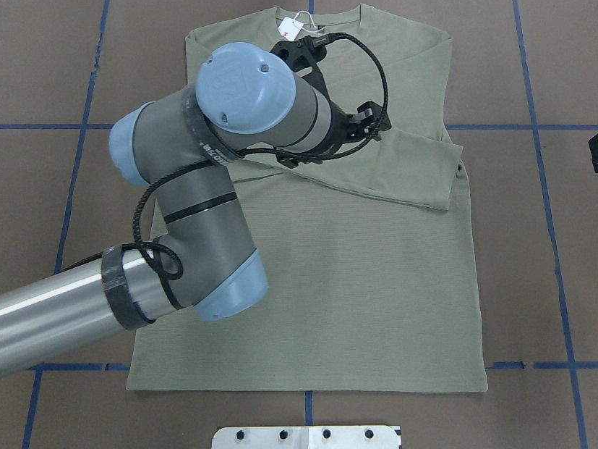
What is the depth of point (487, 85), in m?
0.934
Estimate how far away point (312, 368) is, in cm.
75.4
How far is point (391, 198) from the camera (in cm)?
85.1
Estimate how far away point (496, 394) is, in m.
0.744
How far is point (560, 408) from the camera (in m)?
0.739
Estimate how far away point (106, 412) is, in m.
0.732
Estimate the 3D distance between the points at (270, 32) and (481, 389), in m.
0.713
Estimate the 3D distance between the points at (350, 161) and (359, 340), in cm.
29.1
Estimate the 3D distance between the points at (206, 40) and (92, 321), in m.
0.631
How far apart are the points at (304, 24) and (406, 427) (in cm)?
72.0
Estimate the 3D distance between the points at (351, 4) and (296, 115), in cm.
60.2
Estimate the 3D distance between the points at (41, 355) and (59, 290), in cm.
6.1
